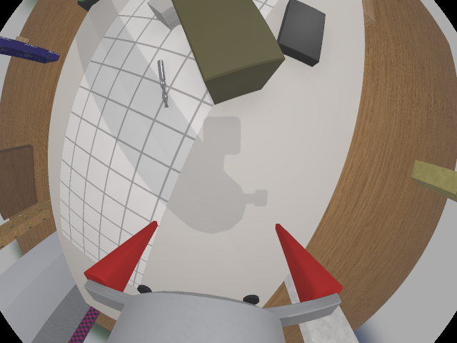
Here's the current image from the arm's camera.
- The drill bit vs. the block at pixel (x=165, y=12) — which is nearer the gripper?
= drill bit
- how much do we translate the arm in the plane normal to the approach direction to target the block at pixel (x=229, y=45)
In centimetres, please. Use signs: + is right and down.
= (+1.1, -12.7)
- The surface at (x=201, y=213) left of the gripper? Write 1 for yes and 0 for no.
= 1
- How do I reposition the tool tip sideways and up or down so it's aimed at the box at pixel (x=302, y=32)? In centimetres, please. Count right and down as positive.
= (+10.1, -20.0)
- left or right of the jaws: the surface at (x=93, y=185)
= left
